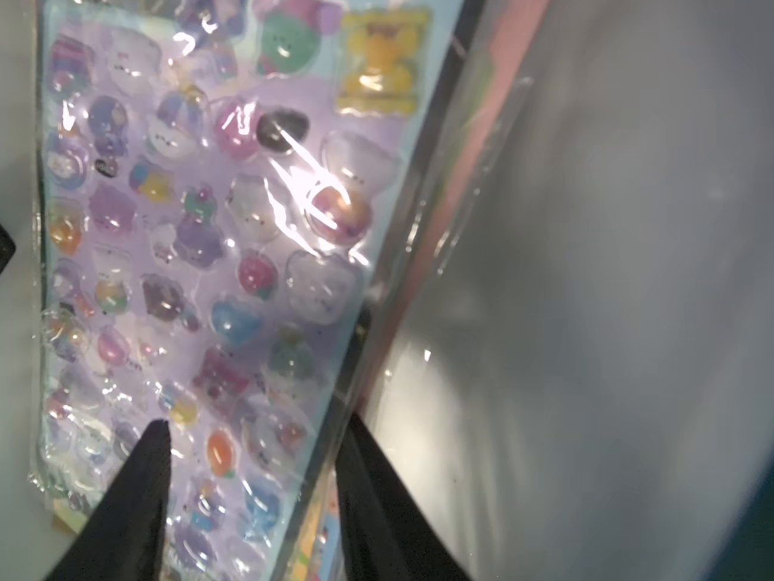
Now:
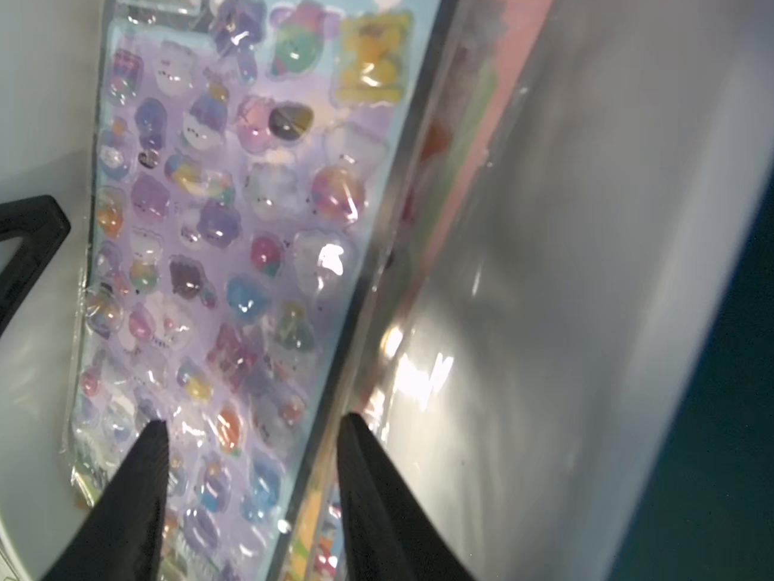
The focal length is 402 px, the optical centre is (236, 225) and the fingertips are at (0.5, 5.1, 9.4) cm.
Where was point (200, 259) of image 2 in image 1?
[178, 279]
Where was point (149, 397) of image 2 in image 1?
[127, 421]
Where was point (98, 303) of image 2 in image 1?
[59, 327]
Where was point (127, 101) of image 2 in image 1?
[76, 100]
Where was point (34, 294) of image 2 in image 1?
out of view
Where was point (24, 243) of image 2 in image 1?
out of view
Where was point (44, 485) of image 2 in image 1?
[14, 510]
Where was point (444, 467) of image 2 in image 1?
[434, 483]
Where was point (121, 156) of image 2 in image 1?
[74, 164]
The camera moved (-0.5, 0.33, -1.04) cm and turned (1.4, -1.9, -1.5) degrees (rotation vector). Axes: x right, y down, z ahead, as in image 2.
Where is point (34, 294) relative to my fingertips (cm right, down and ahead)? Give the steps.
Match in image 1: out of view, so can't triangulate
Depth by eye: about 14.9 cm
Right of the camera: about -7.5 cm
Down from the camera: about 2.4 cm
Offset = (right, down, depth) - fingertips = (-7.5, 2.4, 14.9) - (0.5, 5.1, 9.4) = (-8.0, -2.7, 5.5) cm
Between the fingers? no
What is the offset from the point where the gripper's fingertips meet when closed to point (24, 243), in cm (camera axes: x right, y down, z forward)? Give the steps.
Match in image 1: out of view, so can't triangulate
Depth by eye: about 13.6 cm
Right of the camera = (x - centre x) * depth / focal length = (24 - 236) * 13.6 / 402 = -7.2 cm
Down from the camera = (y - centre y) * depth / focal length = (243 - 225) * 13.6 / 402 = 0.6 cm
Offset = (right, down, depth) - fingertips = (-7.2, 0.6, 13.6) - (0.5, 5.1, 9.4) = (-7.7, -4.5, 4.2) cm
Between the fingers? no
